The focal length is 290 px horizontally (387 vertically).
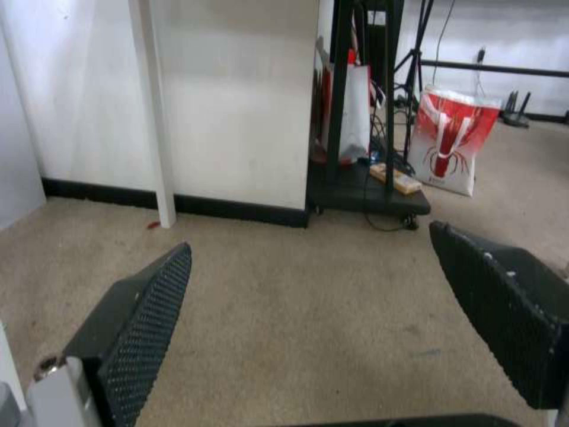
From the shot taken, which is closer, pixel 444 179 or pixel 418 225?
pixel 418 225

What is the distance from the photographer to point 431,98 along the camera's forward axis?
1202 mm

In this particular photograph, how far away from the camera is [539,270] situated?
0.256 feet

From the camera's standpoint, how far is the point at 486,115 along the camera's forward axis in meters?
1.114

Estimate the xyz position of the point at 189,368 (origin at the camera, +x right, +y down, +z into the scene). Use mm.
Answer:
(-177, 210, 539)

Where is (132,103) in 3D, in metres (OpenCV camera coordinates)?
(-0.455, -0.259, 0.861)

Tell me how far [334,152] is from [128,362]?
93.2cm

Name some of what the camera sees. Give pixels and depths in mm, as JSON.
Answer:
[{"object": "red-and-white shopping bag", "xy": [453, 142], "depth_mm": 1166}, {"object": "black stand", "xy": [368, 196], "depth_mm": 971}]

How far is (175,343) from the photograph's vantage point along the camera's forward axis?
0.583 m

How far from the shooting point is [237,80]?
80.5 cm

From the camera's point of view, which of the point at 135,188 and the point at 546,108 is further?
the point at 546,108

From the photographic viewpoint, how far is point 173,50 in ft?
2.604

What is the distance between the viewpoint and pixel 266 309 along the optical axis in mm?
666

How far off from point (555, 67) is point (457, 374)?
3023 mm

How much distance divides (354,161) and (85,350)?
113.5 cm

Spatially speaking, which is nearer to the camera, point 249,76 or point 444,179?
point 249,76

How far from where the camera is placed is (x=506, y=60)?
250.4cm

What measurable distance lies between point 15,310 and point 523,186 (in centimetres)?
190.3
